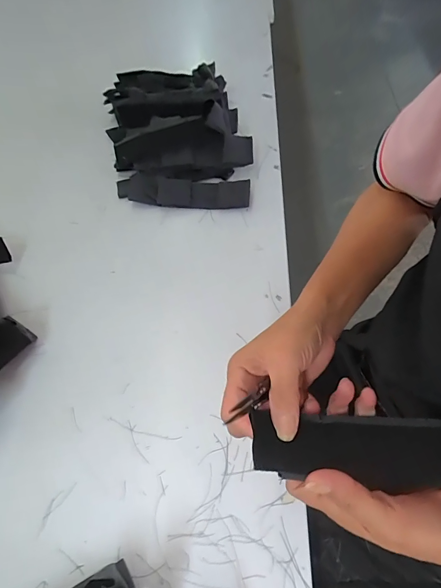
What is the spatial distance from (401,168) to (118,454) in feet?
1.327

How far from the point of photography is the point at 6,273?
549 mm

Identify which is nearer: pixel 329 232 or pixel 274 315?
pixel 274 315

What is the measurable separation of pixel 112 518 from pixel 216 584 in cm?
12.6

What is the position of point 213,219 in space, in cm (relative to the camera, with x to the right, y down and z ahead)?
(-1.1, -11.5, 57.3)

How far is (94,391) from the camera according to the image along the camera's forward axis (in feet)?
1.406

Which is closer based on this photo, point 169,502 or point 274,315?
point 169,502

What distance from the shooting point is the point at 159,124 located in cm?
62.2

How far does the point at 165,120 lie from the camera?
0.626 metres

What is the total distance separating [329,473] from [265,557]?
19.5 cm

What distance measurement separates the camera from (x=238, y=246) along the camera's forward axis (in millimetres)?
541

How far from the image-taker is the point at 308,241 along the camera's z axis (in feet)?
6.102

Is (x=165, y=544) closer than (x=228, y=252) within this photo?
Yes

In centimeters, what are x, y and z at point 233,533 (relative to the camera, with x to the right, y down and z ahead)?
(1.3, 24.7, 33.1)

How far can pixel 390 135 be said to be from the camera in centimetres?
32.4

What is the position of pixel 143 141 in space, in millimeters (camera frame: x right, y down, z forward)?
(-127, -249, 615)

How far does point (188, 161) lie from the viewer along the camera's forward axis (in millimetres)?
591

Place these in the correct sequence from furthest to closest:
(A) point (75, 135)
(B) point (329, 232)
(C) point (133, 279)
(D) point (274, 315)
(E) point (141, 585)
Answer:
1. (B) point (329, 232)
2. (A) point (75, 135)
3. (C) point (133, 279)
4. (D) point (274, 315)
5. (E) point (141, 585)

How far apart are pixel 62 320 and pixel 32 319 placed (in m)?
0.038

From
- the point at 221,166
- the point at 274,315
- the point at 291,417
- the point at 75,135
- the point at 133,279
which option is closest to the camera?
the point at 291,417

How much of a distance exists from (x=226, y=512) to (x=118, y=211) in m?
0.483

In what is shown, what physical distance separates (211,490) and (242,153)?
497 millimetres

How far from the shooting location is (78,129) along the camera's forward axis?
93.3 centimetres
